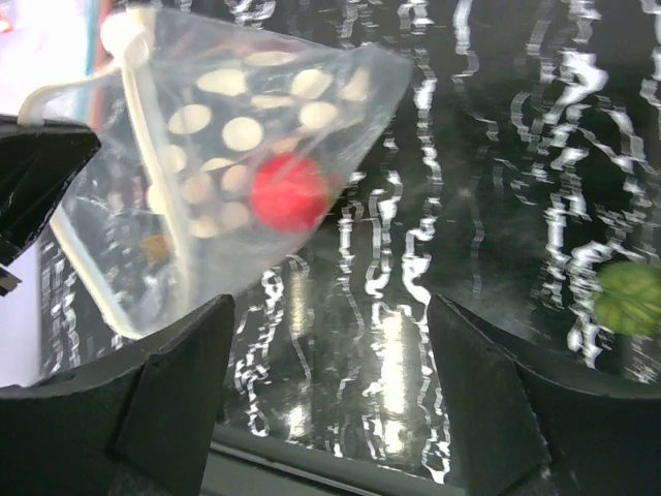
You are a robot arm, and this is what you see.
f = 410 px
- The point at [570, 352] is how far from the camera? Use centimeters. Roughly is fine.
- 32 centimeters
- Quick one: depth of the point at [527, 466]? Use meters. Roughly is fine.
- 0.07 meters
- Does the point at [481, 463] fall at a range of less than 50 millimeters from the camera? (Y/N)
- N
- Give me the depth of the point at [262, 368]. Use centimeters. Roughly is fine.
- 47 centimeters
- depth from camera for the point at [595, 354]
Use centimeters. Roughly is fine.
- 31 centimeters
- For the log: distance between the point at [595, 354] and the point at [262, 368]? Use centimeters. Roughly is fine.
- 33 centimeters
